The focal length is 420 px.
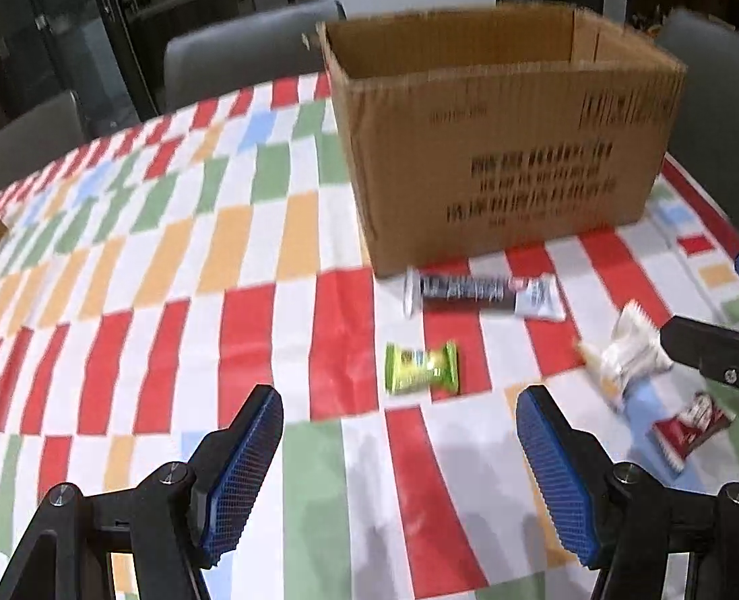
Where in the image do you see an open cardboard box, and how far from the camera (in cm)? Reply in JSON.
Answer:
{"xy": [506, 144], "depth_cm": 21.6}

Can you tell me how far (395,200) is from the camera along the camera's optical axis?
9.41 inches

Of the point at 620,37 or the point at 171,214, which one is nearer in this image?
the point at 620,37

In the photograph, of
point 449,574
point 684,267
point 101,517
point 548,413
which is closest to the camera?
point 101,517

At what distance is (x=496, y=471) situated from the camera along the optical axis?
0.664ft

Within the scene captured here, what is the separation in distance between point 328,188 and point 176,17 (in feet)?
10.88

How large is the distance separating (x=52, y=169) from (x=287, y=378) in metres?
0.71

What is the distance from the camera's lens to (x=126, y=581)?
0.584ft

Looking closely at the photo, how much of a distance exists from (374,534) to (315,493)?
4.0 centimetres

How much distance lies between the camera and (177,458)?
231mm

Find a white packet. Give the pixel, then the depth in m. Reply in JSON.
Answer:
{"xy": [627, 353], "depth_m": 0.205}

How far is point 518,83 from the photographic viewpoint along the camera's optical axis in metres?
0.18

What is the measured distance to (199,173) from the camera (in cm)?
44.2

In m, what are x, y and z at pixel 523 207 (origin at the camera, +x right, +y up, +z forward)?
(0.103, 0.062, 0.259)

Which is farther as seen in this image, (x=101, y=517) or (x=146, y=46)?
(x=146, y=46)

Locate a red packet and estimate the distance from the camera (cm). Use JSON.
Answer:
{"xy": [691, 427], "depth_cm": 17.3}

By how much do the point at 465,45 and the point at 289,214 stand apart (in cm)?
21.4

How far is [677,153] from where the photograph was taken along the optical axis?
0.60 m

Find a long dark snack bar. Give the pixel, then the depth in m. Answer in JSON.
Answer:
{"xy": [486, 293], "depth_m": 0.259}

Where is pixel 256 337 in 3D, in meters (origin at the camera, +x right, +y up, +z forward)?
(-0.079, -0.027, 0.282)

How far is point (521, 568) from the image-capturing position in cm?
16.7

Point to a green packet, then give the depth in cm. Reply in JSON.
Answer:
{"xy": [423, 368], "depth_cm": 23.4}
